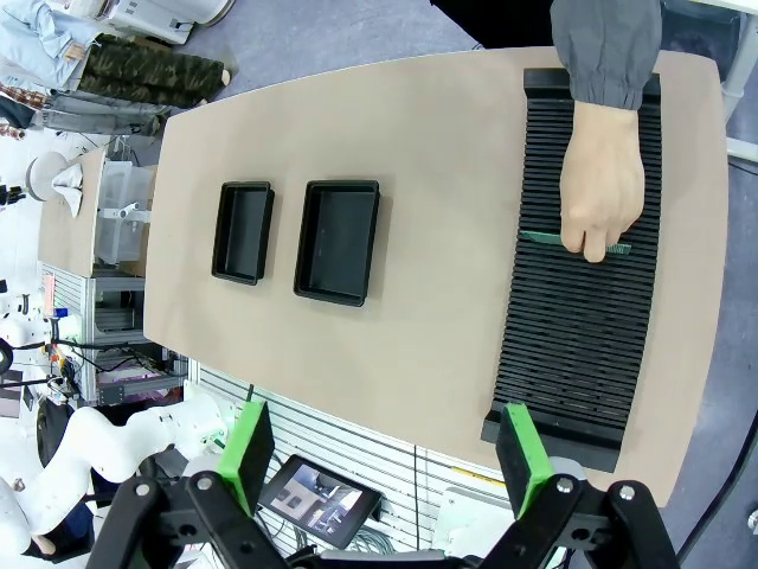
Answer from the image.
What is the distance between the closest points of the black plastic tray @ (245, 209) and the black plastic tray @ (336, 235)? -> 8.5cm
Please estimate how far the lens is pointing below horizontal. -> 59°
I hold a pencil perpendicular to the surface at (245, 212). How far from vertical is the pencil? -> 1°
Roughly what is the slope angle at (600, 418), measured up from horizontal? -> 3°
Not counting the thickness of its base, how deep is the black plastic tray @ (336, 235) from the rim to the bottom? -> 2.7cm
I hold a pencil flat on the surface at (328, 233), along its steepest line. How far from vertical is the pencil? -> 88°
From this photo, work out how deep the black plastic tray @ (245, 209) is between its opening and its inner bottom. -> 2.8cm
